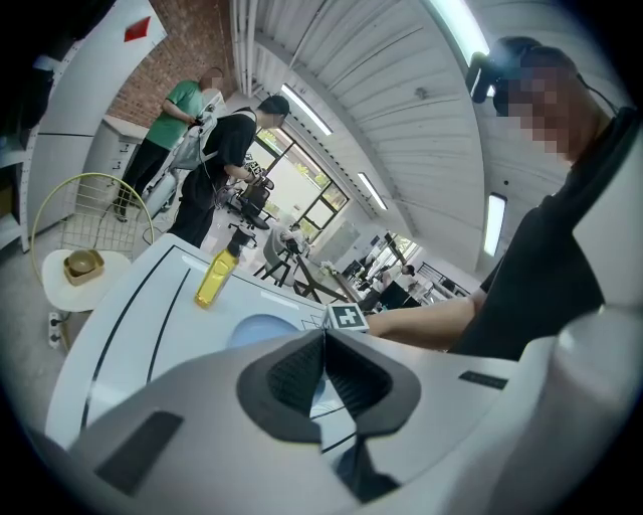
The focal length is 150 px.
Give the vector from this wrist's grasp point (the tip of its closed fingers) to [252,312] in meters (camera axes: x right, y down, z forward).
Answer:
(-0.207, 0.109, 0.288)

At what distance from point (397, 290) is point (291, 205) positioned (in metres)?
3.333

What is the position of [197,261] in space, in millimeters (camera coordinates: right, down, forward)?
(-373, 16, 380)

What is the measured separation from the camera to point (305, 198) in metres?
4.102

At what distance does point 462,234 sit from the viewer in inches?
91.24

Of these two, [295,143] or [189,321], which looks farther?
[295,143]

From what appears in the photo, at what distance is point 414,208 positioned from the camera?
304.1 cm

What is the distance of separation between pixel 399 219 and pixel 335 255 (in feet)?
6.849

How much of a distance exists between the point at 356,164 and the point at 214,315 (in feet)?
12.884

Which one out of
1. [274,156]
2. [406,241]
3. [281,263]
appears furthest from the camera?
[406,241]

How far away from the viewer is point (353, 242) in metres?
4.503

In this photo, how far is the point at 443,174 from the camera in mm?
1709

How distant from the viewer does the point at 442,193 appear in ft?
6.648

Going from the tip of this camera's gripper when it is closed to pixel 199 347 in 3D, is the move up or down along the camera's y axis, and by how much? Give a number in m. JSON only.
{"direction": "down", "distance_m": 0.119}

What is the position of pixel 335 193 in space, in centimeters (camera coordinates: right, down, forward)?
(36.2, -178.1, 416.5)

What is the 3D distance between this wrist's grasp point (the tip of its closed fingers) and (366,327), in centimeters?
16.5

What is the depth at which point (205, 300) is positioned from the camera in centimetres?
28.3

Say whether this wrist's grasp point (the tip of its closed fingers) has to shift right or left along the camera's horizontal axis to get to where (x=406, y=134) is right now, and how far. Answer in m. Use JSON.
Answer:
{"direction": "right", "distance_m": 1.153}

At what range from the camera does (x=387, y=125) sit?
1.694m

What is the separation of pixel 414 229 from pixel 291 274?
11.717 ft

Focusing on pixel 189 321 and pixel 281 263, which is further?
pixel 281 263

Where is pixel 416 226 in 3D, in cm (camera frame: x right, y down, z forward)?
(249.7, -76.8, 363.1)

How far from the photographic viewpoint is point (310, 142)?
339.3 centimetres

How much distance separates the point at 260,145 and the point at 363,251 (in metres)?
4.186

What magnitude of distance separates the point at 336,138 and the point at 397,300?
351.3cm

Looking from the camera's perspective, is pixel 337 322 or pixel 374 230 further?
pixel 374 230

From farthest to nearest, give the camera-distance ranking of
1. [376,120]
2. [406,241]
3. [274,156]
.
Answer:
[406,241] → [274,156] → [376,120]
